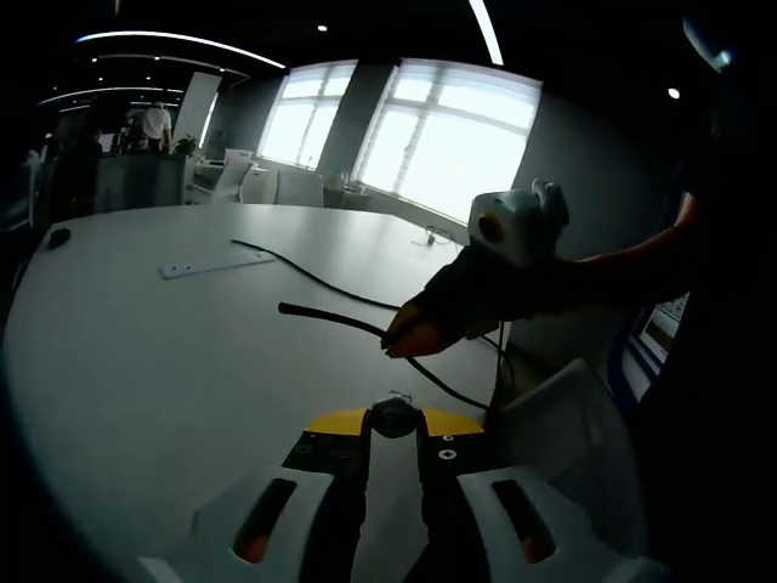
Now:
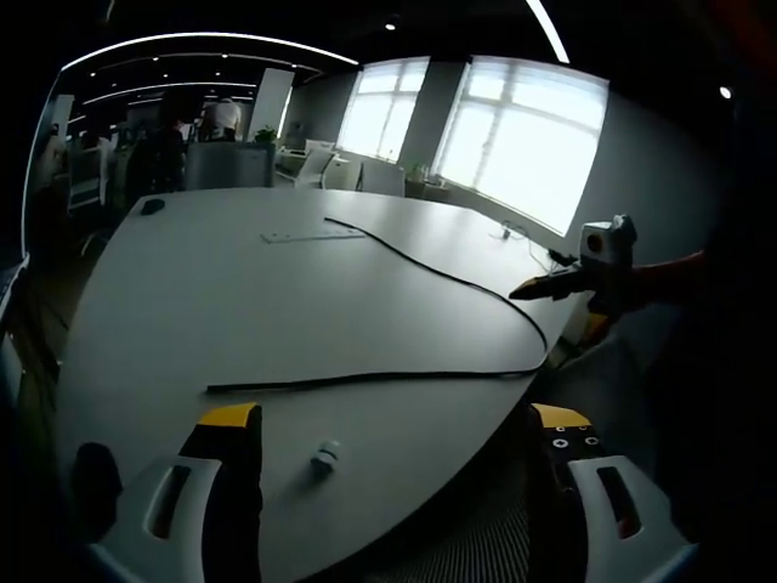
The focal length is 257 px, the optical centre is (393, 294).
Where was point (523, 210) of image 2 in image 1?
[447, 213]
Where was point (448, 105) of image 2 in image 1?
[372, 108]
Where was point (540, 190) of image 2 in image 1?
[465, 191]
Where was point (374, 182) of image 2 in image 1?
[292, 192]
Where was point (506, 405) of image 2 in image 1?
hidden
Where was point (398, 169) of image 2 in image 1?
[317, 176]
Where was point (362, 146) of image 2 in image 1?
[282, 154]
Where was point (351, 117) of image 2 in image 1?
[273, 124]
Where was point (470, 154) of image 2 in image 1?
[392, 158]
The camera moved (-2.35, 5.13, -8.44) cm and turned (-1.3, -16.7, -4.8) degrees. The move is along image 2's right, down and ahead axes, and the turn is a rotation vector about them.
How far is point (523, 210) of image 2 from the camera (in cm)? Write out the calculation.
Same point in image 1: (447, 213)
Lens distortion: too large to triangulate
Depth by eye ≈ 230.6 cm
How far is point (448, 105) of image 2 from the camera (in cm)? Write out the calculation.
Same point in image 1: (372, 108)
Lens distortion: too large to triangulate
Depth by eye ≈ 263.4 cm
